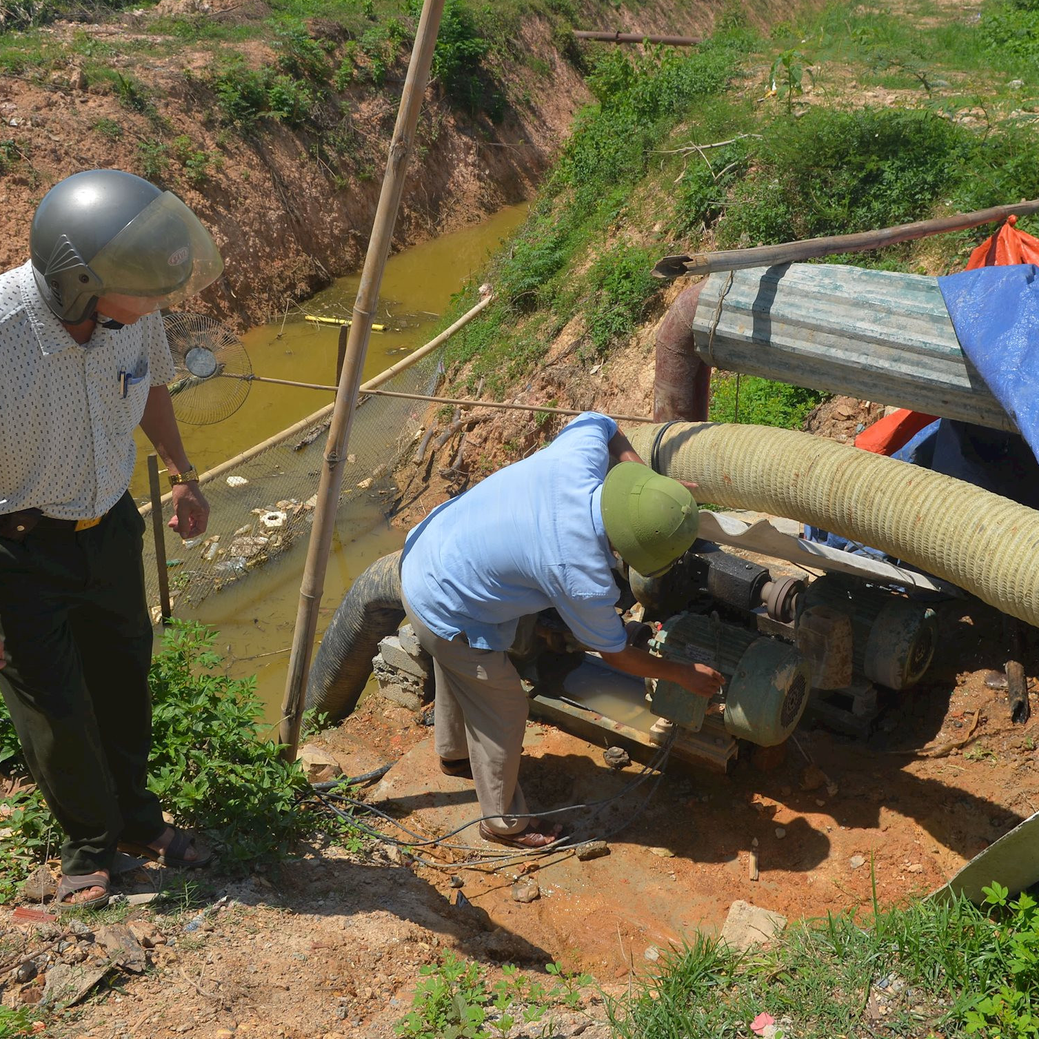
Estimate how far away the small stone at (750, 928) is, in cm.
307.8
